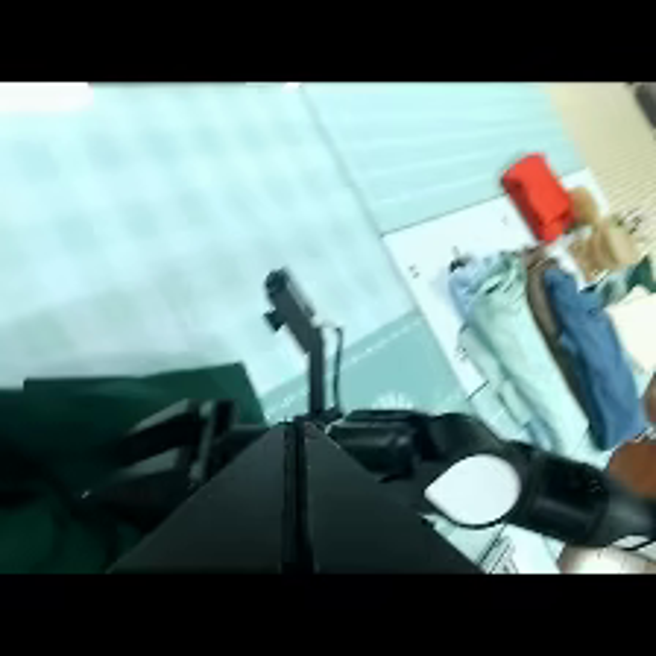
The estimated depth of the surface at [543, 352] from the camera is 116.9 centimetres.
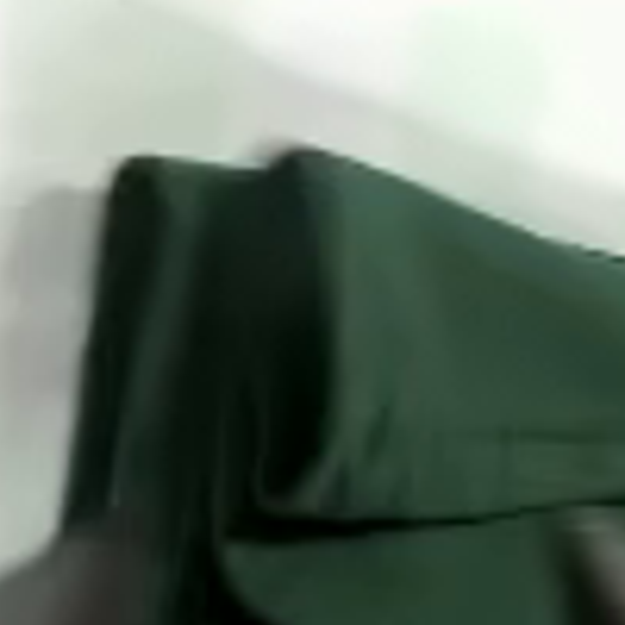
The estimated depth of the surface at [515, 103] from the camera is 27.6 centimetres.
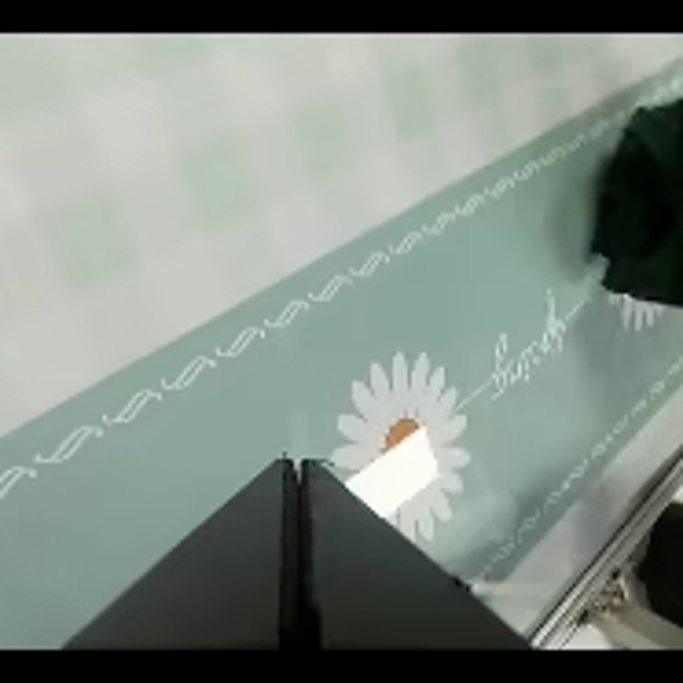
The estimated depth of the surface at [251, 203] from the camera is 45.3 centimetres.
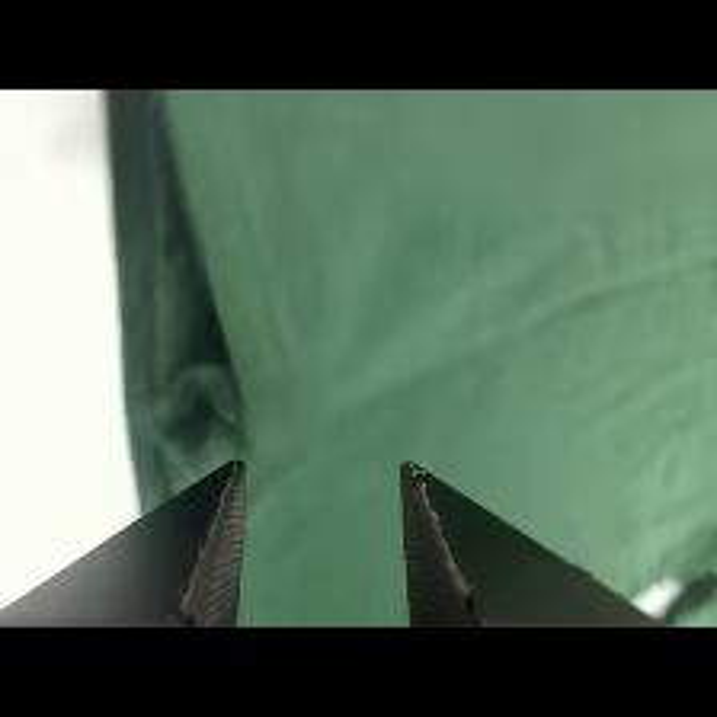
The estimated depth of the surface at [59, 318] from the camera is 19.6 centimetres.
